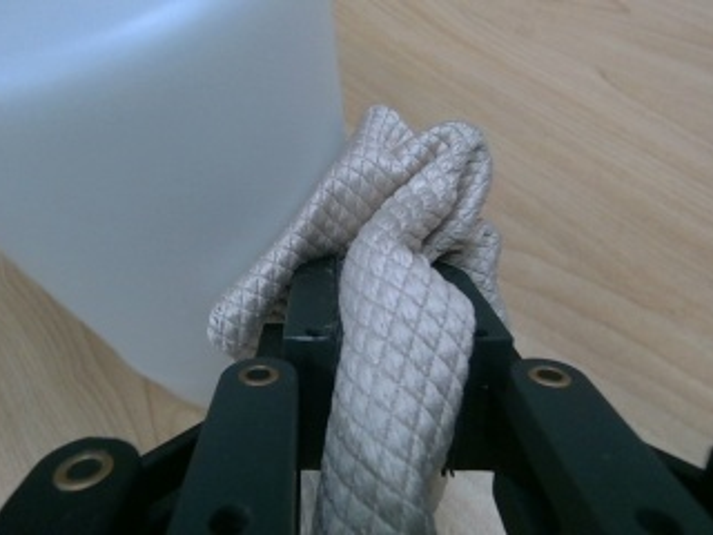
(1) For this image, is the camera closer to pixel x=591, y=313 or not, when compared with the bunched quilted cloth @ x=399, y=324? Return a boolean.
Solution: false
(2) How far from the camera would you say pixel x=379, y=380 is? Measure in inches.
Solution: 2.8
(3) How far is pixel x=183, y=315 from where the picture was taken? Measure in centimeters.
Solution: 9.1
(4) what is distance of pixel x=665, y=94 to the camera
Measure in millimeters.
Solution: 214
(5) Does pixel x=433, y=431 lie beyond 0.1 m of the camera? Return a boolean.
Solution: false
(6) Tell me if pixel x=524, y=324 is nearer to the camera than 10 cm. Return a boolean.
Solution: false
